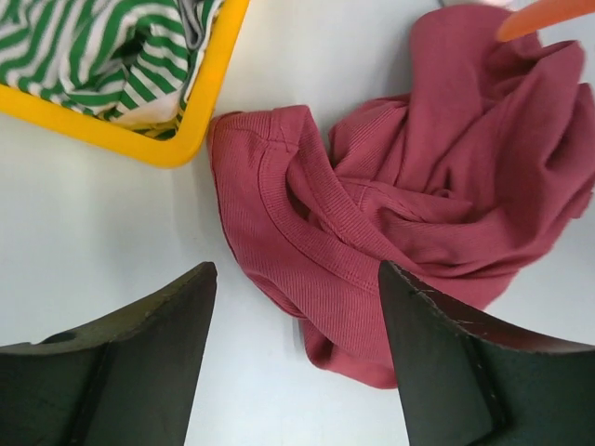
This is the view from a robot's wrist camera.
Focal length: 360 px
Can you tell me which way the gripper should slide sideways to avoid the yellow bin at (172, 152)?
Right

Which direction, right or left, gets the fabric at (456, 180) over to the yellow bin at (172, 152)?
Left

